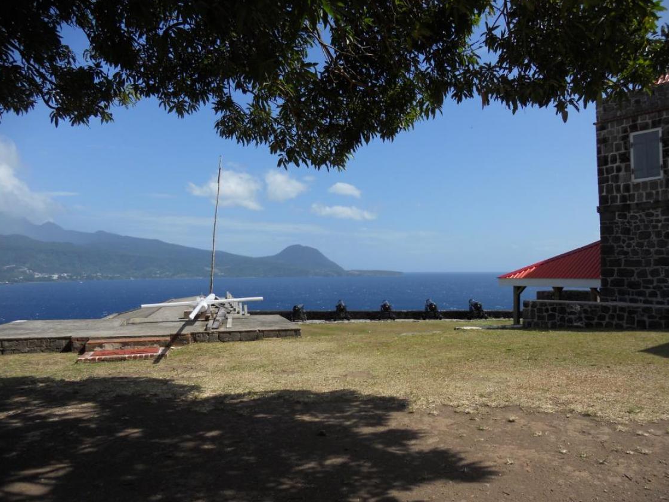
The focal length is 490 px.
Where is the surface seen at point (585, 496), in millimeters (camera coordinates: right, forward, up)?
(2098, 4054, -2056)

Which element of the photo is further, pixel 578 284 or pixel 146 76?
pixel 578 284

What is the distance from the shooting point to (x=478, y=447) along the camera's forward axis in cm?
514

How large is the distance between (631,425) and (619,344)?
22.2 feet

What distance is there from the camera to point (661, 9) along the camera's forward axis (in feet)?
17.5

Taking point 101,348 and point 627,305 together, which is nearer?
point 101,348

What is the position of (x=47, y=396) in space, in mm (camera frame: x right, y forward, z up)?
(-4449, 7526, -2245)

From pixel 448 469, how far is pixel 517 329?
13.1 metres

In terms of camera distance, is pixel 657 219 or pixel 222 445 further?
pixel 657 219

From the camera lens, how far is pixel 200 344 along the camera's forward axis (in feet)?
43.8

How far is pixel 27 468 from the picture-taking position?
4726mm

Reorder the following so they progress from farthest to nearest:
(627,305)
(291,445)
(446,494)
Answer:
1. (627,305)
2. (291,445)
3. (446,494)

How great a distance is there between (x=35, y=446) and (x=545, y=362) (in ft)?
28.1

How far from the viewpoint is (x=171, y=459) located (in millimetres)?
4945

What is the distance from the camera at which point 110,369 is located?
990 centimetres

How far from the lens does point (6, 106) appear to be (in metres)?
7.87

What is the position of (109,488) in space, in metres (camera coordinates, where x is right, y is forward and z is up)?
(-2.00, 4.31, -2.10)

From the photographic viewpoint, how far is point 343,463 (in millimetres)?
4820

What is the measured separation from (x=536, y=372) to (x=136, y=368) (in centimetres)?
777

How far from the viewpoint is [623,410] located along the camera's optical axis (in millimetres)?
6186

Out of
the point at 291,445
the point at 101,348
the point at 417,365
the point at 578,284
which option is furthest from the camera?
the point at 578,284

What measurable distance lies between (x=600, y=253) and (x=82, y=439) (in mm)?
16981

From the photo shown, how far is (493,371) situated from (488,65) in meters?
5.27
